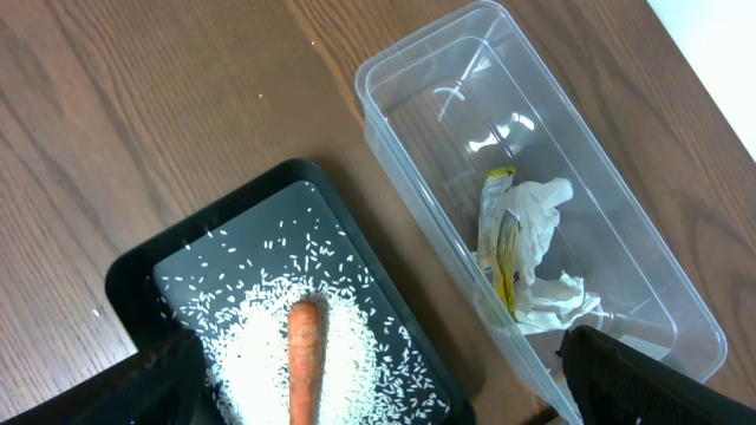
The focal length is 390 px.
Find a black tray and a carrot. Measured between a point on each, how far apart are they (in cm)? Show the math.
Black tray: pixel (143, 299), depth ≈ 31.9 cm
Carrot: pixel (305, 326), depth ≈ 31.1 cm
Difference across the image ≈ 13.9 cm
Depth difference = 31.9 − 31.1 = 0.8 cm
Distance = √(difference across the image² + depth difference²) = √(13.9² + 0.8²) = 13.9 cm
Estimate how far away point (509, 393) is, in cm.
34.9
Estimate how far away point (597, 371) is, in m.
0.08
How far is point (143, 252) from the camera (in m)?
0.30
